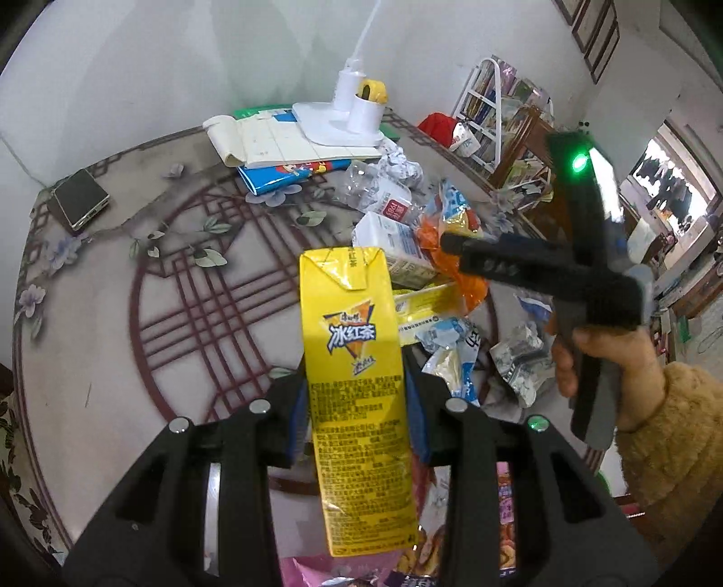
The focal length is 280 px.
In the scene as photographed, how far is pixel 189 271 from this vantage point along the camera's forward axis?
0.254 metres

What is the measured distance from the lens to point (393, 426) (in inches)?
3.79

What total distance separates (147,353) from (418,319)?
0.851 feet

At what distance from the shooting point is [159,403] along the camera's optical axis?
17.5 cm

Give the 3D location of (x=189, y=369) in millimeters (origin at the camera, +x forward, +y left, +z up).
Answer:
(201, 148, -75)

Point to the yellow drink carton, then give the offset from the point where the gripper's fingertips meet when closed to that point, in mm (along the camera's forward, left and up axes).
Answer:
(357, 361), offset (-32, 0, 6)

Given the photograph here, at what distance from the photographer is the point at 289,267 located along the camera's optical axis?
289 millimetres

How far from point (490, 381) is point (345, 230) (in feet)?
0.804

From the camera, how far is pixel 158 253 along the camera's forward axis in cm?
25.5

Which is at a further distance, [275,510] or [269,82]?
[269,82]

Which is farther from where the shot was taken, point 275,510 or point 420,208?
point 420,208

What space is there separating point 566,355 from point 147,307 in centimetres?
36.1

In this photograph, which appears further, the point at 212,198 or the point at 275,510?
the point at 212,198

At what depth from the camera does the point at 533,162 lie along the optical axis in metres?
1.141

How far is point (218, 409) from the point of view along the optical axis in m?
0.190

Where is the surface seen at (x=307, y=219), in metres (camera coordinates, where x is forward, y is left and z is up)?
(0.337, 0.064, 0.079)

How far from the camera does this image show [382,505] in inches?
3.30

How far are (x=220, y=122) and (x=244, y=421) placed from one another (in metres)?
0.454

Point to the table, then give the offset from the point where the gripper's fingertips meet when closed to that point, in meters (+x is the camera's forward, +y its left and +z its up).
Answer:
(136,316), offset (0.079, 0.221, 0.002)
